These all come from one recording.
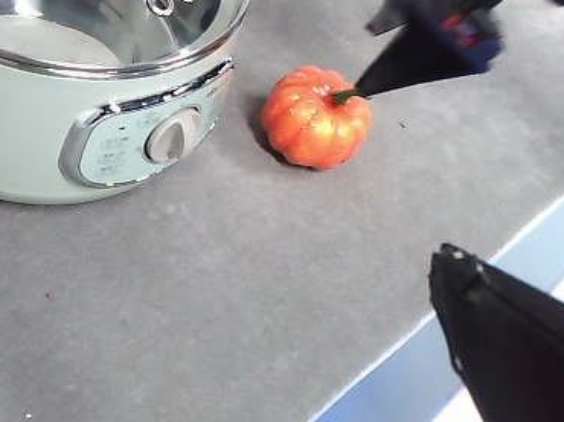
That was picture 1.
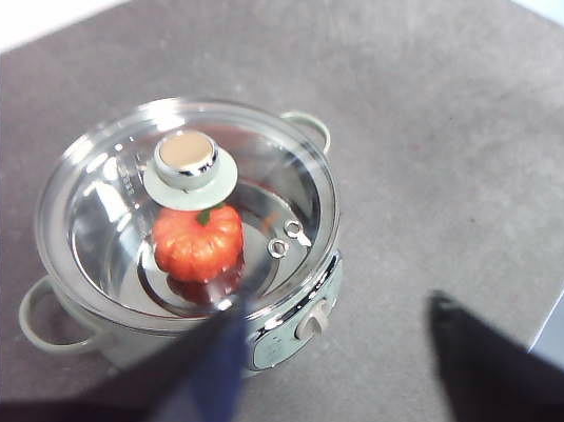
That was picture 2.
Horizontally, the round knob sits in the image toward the left.
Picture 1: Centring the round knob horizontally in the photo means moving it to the right.
